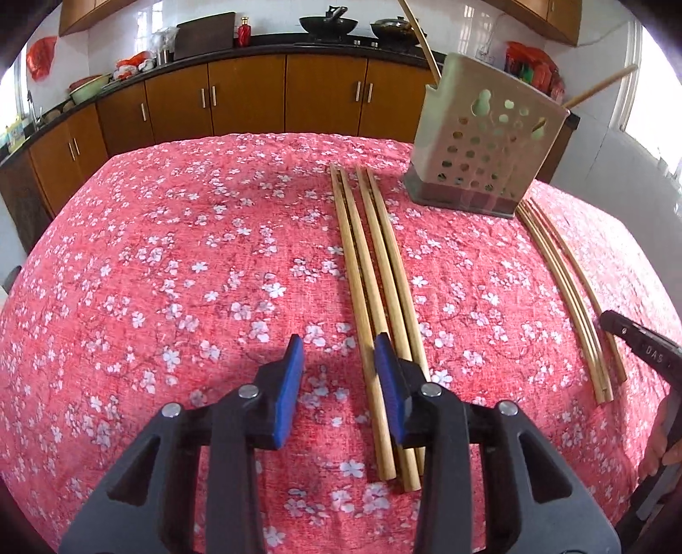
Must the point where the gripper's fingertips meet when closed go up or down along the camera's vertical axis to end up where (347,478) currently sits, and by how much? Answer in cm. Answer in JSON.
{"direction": "down", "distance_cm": 5.4}

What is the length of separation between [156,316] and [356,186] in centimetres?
20.1

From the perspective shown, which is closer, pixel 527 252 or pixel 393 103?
pixel 527 252

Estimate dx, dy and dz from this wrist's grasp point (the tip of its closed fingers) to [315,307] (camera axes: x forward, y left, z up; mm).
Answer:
(20, 14, 18)

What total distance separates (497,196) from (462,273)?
0.115 m

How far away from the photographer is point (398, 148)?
0.315m

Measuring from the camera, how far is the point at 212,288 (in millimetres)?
150

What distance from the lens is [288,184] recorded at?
9.09 inches

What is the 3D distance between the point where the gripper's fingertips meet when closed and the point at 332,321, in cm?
1.9

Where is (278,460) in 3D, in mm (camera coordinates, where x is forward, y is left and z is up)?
(95, 28, -81)

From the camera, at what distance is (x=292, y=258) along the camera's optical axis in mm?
172

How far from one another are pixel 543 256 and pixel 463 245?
0.359ft

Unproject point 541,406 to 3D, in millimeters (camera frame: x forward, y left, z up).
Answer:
(115, -128, -81)

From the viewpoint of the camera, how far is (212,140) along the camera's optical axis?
296mm

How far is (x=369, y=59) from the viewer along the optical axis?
0.906 metres

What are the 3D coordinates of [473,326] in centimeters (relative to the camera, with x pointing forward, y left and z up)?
(15.1, -8.5, -3.1)

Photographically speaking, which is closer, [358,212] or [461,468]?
[461,468]

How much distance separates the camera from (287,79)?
95.4 cm

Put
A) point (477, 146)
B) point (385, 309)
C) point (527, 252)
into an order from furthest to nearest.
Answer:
point (527, 252) > point (477, 146) > point (385, 309)

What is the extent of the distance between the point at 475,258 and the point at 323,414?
16.4 cm

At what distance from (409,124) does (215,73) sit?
1.035 metres

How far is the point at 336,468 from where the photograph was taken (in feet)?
0.312

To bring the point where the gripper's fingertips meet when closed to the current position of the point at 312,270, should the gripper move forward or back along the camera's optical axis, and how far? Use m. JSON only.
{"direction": "forward", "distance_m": 0.036}

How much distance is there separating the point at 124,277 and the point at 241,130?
1.296 metres

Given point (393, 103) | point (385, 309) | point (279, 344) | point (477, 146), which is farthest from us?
point (393, 103)

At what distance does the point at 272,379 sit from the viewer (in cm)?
8.1

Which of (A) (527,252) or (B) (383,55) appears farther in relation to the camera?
(B) (383,55)
